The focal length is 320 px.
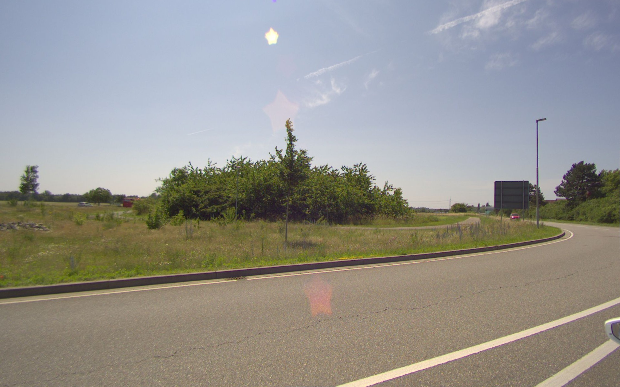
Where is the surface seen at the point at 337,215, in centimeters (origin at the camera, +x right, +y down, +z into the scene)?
(265, 196, 3344)

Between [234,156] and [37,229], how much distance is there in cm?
3312

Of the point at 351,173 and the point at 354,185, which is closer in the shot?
the point at 354,185

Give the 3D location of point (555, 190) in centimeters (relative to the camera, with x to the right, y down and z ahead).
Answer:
(5551, -123, 7259)

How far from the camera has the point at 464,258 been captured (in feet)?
30.6

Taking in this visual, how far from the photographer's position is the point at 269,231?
58.2 ft

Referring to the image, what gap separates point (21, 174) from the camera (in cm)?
4272

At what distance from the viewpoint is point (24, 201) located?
51.2 m

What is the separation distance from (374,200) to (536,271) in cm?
2919

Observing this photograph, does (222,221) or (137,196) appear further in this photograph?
(137,196)

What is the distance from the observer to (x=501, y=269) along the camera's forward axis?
771 centimetres

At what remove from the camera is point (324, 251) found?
34.2ft

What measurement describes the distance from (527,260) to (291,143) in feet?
34.3

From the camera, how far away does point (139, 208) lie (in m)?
47.9

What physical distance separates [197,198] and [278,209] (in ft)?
31.0

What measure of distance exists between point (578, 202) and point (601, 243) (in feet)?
221

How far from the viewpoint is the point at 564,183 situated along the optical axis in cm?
7290

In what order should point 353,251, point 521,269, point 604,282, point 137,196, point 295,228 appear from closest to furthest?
point 604,282
point 521,269
point 353,251
point 295,228
point 137,196

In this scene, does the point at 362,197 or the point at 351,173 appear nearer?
the point at 362,197

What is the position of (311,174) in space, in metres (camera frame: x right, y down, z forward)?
(-0.11, -2.38, 37.45)

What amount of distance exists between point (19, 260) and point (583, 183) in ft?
297

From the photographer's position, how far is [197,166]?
4670cm

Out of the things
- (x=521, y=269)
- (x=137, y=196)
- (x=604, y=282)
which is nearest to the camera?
(x=604, y=282)
